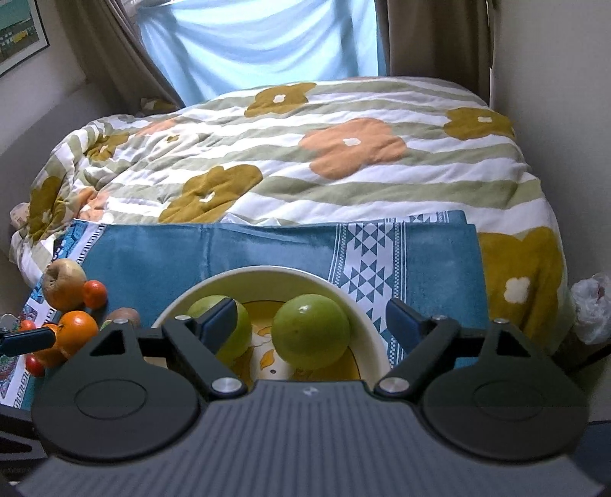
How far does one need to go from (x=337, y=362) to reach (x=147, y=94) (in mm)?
1877

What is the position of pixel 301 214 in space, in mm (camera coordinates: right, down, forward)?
(-17, -43, 607)

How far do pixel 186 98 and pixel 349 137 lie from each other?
1.284 m

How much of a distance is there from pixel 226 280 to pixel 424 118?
2.531 feet

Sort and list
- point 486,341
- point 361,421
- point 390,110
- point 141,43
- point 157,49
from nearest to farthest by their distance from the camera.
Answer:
1. point 361,421
2. point 486,341
3. point 390,110
4. point 141,43
5. point 157,49

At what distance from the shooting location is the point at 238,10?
42.60 inches

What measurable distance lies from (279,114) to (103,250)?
773 mm

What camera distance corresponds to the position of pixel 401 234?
26.7 cm

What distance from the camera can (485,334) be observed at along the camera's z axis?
0.078 m

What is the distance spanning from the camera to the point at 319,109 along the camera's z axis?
35.35 inches

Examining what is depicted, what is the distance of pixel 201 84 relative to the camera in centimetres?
142.3

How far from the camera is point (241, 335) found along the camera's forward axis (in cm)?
19.2

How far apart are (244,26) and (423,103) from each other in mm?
1009

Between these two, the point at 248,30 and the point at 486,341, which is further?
the point at 248,30

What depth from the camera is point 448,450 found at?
35 mm

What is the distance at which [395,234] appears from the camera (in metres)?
0.269

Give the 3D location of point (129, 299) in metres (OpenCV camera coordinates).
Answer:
(-0.213, 0.077, 0.282)

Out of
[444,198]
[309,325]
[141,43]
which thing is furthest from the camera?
[141,43]

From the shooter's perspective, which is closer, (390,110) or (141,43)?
(390,110)

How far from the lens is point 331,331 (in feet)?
0.571

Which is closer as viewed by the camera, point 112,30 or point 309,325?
point 309,325

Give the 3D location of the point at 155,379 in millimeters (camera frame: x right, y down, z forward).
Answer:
(-36, 34, 53)

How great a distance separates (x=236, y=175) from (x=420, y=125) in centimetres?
53.3
